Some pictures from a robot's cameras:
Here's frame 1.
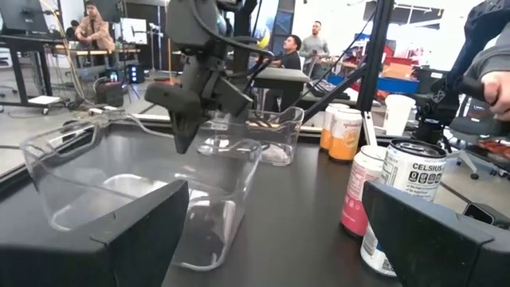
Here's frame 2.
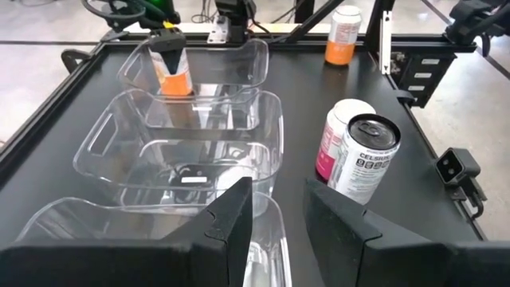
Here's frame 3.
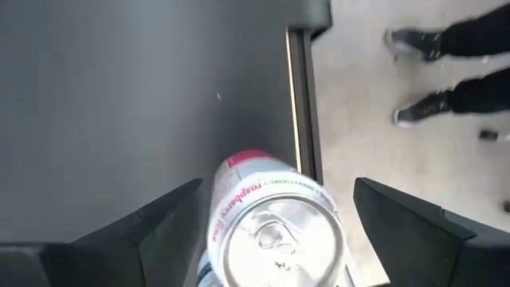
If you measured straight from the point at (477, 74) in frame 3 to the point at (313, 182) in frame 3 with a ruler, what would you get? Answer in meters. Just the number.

1.5

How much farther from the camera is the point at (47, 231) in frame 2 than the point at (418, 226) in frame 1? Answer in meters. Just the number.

0.2

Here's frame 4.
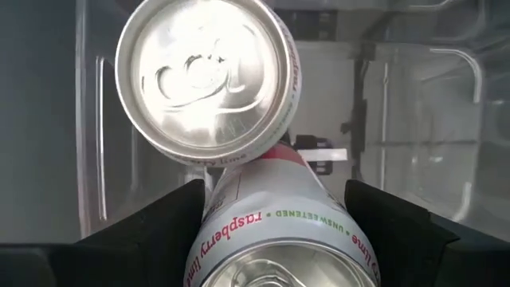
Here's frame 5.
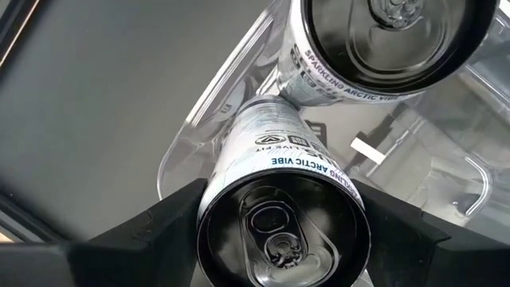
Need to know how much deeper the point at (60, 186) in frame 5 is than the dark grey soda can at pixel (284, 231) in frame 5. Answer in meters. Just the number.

0.2

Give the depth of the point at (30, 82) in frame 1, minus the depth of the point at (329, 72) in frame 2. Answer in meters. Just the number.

2.7

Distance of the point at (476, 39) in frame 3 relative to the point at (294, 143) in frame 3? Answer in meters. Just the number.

1.0

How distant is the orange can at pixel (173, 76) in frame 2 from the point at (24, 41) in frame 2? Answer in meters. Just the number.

3.6

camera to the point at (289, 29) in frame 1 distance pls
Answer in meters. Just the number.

3.8

